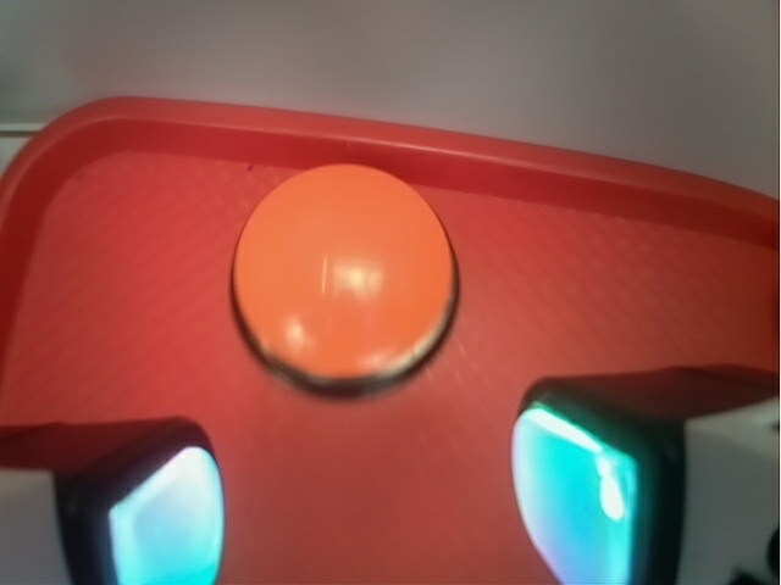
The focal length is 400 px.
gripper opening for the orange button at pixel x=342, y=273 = 2.8in
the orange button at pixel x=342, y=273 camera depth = 5.0in
